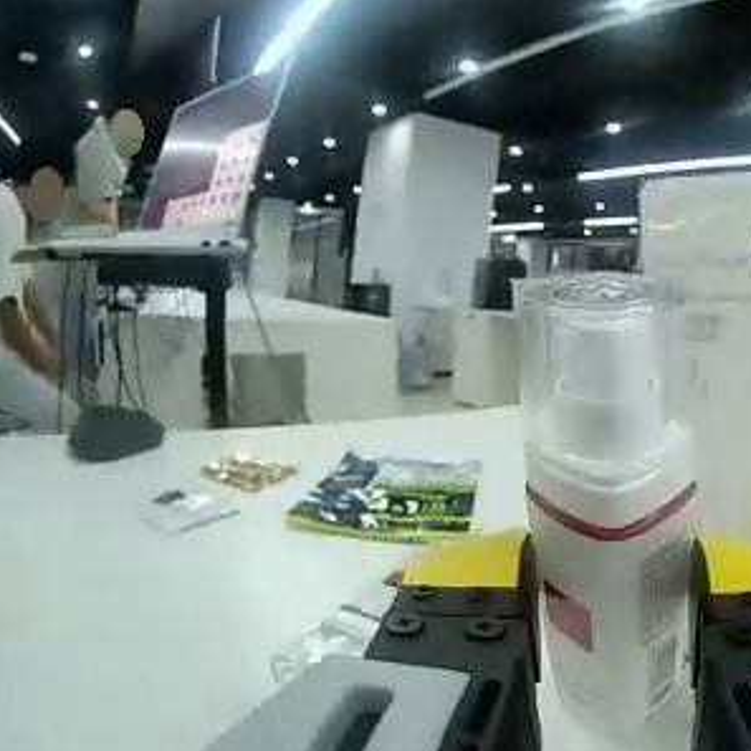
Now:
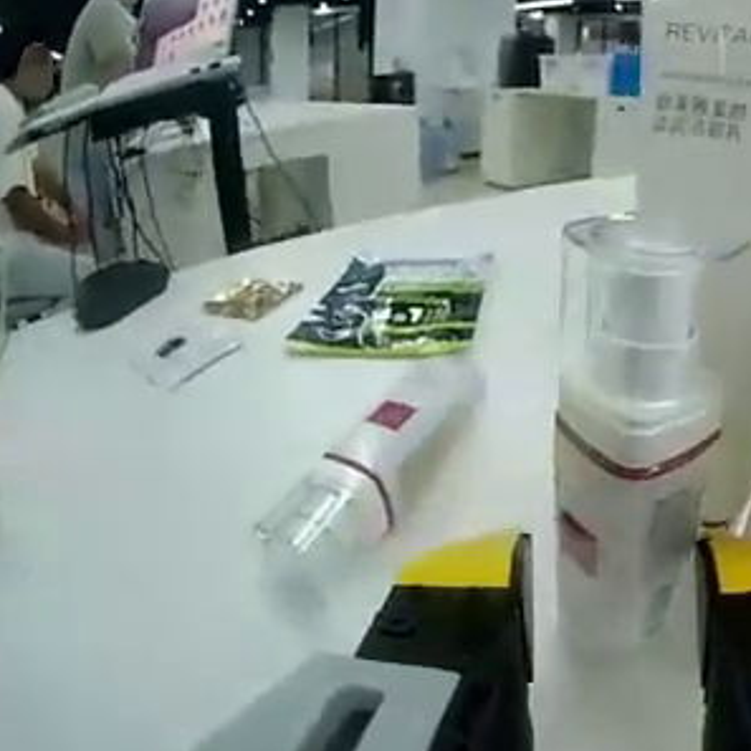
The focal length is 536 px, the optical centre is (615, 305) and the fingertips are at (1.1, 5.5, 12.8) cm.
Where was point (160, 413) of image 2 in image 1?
[158, 556]
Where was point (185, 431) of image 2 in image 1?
[183, 578]
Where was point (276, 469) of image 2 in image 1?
[276, 625]
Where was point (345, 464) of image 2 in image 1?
[355, 612]
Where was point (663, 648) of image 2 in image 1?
[662, 733]
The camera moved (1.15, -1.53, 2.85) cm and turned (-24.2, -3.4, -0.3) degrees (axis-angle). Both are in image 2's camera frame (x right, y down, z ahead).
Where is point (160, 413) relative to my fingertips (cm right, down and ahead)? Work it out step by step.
Same point in image 1: (158, 556)
Lens distortion: too large to triangulate
Depth by eye: about 20.0 cm
Right of the camera: about -23.8 cm
Down from the camera: about 5.7 cm
From the fingertips = (right, down, depth) - fingertips = (-23.8, 5.7, 20.0) - (1.1, 5.5, 12.8) = (-24.9, 0.2, 7.2) cm
Would the fingertips close on that exact spot? no
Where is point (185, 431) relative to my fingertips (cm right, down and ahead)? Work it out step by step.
Same point in image 1: (183, 578)
Lens distortion: too large to triangulate
Depth by eye: about 19.4 cm
Right of the camera: about -21.0 cm
Down from the camera: about 6.2 cm
From the fingertips = (right, down, depth) - fingertips = (-21.0, 6.2, 19.4) - (1.1, 5.5, 12.8) = (-22.1, 0.7, 6.6) cm
Would the fingertips close on that exact spot? no
